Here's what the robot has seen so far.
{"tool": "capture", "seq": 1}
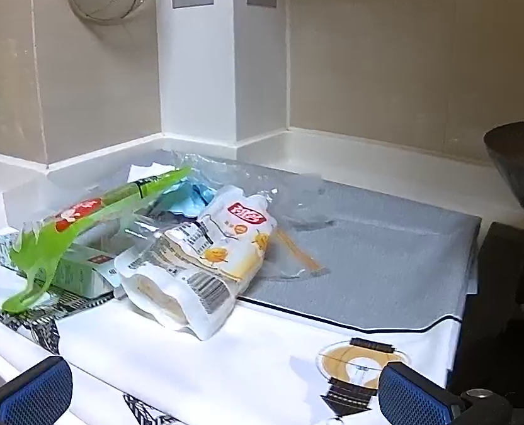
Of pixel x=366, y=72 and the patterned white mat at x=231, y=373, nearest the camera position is the patterned white mat at x=231, y=373.
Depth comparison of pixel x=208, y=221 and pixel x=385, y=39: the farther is pixel x=385, y=39.
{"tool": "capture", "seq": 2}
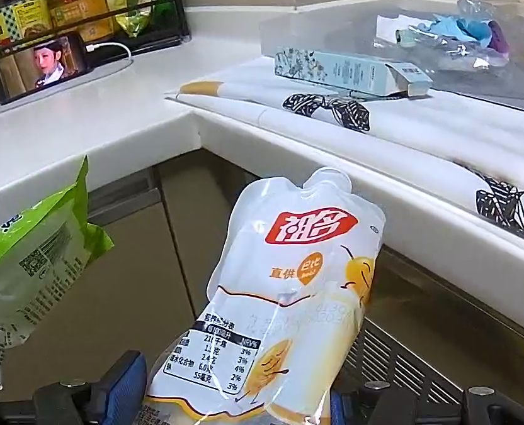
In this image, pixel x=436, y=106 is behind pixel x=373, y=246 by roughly 191 mm.
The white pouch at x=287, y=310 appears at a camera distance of 137 mm.
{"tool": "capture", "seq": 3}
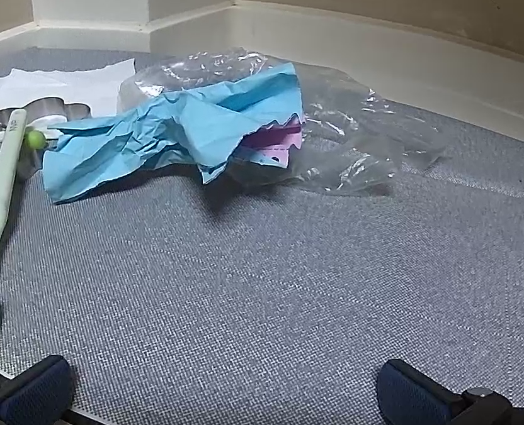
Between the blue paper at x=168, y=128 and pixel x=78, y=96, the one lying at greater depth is pixel x=78, y=96.
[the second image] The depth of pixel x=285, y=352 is 123 mm.
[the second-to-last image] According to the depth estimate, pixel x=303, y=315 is 132 mm from the camera.
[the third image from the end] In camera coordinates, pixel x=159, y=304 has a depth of 330 mm.
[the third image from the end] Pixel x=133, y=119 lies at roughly 697 mm from the camera.
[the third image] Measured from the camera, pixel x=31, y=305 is 164 mm away.
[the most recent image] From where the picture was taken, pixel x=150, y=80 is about 290 mm away.
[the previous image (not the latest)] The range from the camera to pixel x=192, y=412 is 115 mm.
